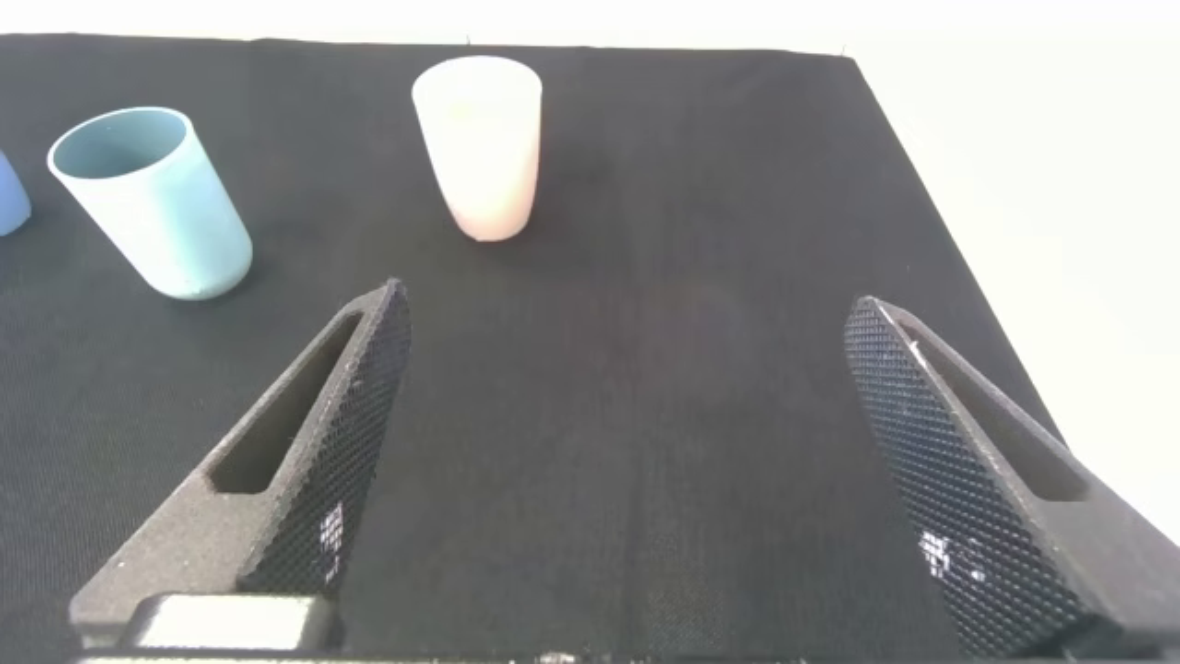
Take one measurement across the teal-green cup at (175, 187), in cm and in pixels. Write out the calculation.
Actual span ≈ 7.6 cm
Endpoints: (113, 241), (209, 158)
Span in the image = √((209 - 113)² + (241 - 158)²) = 127 px
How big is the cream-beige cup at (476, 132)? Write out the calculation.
Actual span ≈ 12.7 cm
Endpoints: (476, 56), (476, 240)
Span in the image = 240 - 56 = 184 px
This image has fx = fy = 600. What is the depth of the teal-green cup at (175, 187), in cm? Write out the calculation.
Distance = focal length × actual span / span in the image = 600 × 7.6 / 127 = 35.9 cm
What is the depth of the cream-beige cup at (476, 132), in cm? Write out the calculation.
Distance = focal length × actual span / span in the image = 600 × 12.7 / 184 = 41.4 cm
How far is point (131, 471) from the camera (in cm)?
36.1
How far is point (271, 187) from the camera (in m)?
0.512
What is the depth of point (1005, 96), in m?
0.548
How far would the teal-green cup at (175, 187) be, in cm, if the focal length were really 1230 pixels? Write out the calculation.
Distance = focal length × actual span / span in the image = 1230 × 7.6 / 127 = 73.6 cm
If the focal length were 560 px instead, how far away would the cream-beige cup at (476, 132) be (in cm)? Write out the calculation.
Distance = focal length × actual span / span in the image = 560 × 12.7 / 184 = 38.7 cm
